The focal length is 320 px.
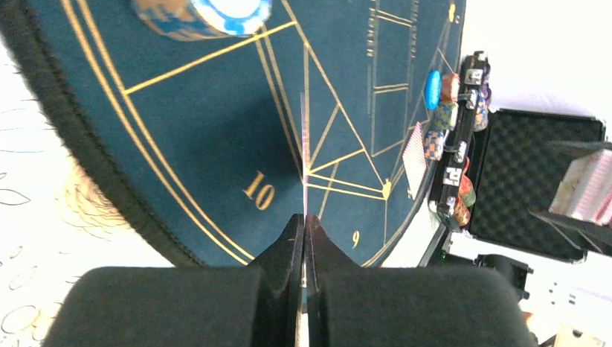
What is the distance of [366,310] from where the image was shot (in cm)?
3.1

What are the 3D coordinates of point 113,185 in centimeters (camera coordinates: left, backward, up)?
(7.3, -12.1, -0.5)

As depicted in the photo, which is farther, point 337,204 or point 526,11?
point 526,11

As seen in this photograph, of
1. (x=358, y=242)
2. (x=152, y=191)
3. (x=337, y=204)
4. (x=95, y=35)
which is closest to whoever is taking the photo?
(x=95, y=35)

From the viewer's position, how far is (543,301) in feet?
1.67

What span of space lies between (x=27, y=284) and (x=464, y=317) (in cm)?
13.4

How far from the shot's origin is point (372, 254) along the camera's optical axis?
0.35 metres

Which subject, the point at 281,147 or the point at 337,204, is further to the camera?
the point at 337,204

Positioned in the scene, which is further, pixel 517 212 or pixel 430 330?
pixel 517 212

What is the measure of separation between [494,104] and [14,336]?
851 mm

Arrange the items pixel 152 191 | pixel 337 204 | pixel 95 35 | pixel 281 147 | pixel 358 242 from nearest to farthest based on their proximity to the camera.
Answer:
pixel 95 35, pixel 152 191, pixel 281 147, pixel 337 204, pixel 358 242

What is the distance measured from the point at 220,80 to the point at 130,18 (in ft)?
0.14

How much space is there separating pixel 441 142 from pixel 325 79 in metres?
0.29

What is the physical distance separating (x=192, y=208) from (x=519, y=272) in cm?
60.3

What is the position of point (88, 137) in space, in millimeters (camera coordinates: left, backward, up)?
(76, -112, 13)

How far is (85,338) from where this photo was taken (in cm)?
2.9

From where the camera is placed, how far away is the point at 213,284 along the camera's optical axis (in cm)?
3.3

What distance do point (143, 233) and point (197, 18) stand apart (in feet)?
0.28

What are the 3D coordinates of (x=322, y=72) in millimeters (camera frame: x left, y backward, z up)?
(-11, -218, 69)

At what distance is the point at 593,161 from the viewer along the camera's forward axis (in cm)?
28.4

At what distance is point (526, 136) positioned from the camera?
0.68 metres

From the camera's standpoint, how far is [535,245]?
62.1cm

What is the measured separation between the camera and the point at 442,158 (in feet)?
1.74
